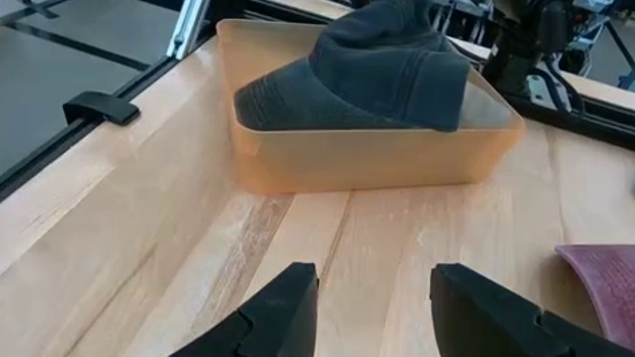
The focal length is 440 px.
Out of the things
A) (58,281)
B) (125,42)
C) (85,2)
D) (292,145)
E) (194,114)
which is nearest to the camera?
(58,281)

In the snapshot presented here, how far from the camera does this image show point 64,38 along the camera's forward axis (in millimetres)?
2060

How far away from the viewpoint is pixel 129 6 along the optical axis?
2.42m

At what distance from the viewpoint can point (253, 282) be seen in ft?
0.94

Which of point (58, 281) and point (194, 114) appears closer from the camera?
point (58, 281)

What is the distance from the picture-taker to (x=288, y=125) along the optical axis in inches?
13.47

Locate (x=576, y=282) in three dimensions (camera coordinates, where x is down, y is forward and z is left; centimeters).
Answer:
(8.2, 33.3, -20.6)

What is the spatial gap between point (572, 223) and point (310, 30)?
32.5 cm

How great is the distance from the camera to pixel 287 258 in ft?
1.01

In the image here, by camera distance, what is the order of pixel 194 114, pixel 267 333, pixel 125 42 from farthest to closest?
1. pixel 125 42
2. pixel 194 114
3. pixel 267 333

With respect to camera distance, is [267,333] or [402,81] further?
[402,81]

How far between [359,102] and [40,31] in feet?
7.45

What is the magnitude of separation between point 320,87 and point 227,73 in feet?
0.55

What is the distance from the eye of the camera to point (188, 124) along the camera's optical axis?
40.3 cm

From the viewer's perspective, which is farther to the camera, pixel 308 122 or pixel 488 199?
pixel 488 199

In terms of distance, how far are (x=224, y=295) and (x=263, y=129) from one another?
13.3 centimetres

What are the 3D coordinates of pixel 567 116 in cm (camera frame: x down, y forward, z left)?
(-7.4, 50.7, -29.8)

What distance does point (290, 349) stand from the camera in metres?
0.07

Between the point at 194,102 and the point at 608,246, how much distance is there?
382 millimetres

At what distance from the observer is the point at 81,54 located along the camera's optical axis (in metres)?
1.99

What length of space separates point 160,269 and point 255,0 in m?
0.42

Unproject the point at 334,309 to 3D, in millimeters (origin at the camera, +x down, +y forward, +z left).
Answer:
(86, 282, -11)

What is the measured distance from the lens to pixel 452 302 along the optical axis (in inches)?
3.44
